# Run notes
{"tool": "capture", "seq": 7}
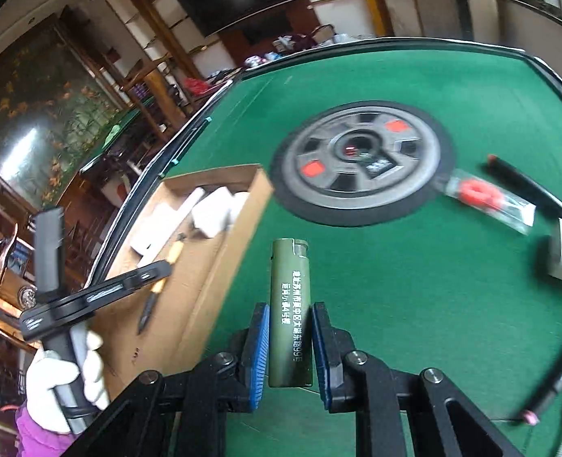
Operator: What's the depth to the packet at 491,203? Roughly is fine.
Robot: Approximately 163 mm.
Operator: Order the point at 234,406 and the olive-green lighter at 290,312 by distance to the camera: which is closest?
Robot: The point at 234,406 is closer.
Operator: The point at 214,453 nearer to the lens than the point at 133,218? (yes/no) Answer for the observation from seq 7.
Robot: Yes.
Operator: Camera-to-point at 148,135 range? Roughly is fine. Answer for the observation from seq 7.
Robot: About 1657 mm from the camera.
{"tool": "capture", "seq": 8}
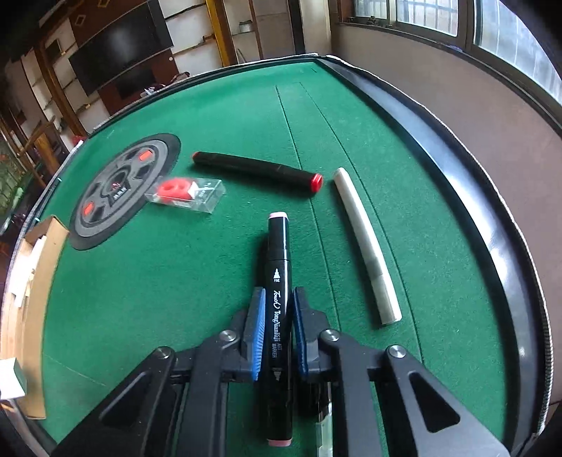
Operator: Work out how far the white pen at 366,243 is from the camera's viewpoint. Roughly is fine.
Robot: I'd estimate 141 mm.
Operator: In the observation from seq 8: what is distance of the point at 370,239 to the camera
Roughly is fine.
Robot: About 140 mm.
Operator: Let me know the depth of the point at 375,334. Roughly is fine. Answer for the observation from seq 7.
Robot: Around 164 mm.
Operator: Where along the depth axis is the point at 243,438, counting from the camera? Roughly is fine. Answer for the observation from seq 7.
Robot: It's 150 mm away.
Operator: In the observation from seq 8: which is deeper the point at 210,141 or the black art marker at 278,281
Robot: The point at 210,141 is the more distant one.
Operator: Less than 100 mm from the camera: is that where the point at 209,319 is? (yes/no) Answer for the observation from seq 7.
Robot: No.
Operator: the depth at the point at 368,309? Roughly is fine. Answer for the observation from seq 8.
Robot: That's 124 mm.
